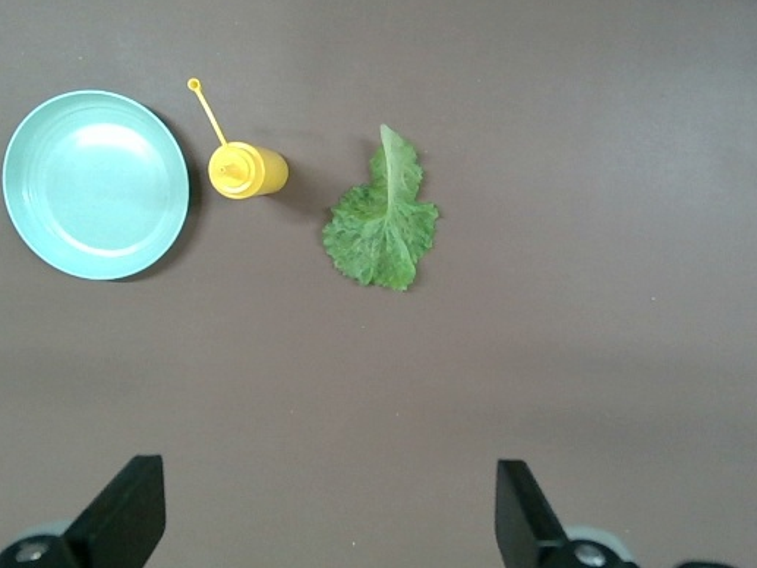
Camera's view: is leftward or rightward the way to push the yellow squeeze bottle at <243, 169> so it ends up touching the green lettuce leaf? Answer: Rightward.
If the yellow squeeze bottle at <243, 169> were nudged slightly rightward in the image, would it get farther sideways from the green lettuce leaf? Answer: No.
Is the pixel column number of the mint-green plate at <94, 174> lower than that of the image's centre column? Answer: Yes.
